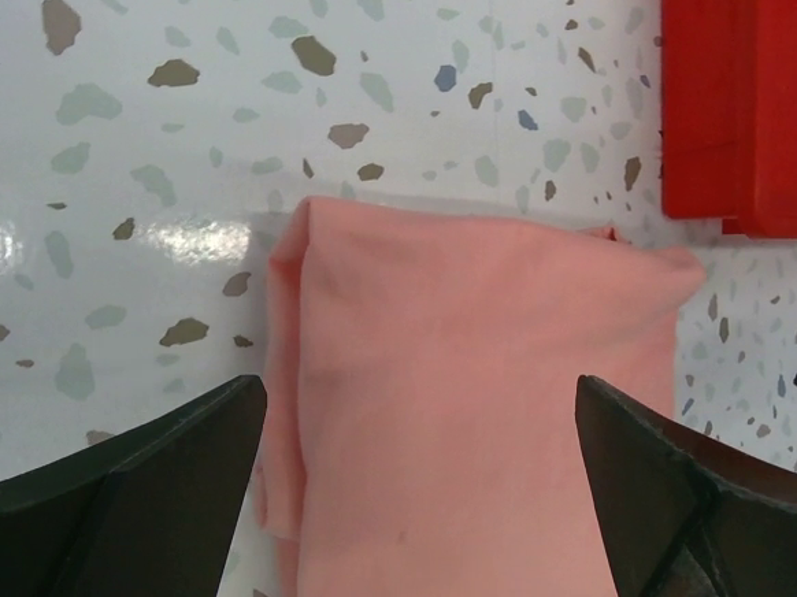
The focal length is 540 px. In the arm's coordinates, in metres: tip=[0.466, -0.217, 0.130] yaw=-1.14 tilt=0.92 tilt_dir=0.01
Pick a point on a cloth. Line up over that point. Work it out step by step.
Cloth: pixel (425, 497)
Going straight down, the gripper lands at: (333, 353)
Gap right in the image ~ 0.043 m
Gap up in the image ~ -0.067 m
Image right, in the arm's axes = (cos(yaw), sin(yaw)) = (cos(-1.14), sin(-1.14)) = (0.418, -0.909)
Image up, in the arm's axes = (-sin(yaw), cos(yaw)) = (0.909, 0.418)
Move = gap right * image right + gap up * image up = 0.043 * (0.418, -0.909) + (-0.067) * (0.909, 0.418) = (-0.043, -0.067) m
New position = tip + move = (0.466, -0.217) + (-0.043, -0.067) = (0.423, -0.284) m
Length of the move = sqrt((-0.043)**2 + (-0.067)**2) = 0.080 m
Lined up before moving (within 0.02 m)? 0.080 >= 0.02, so no
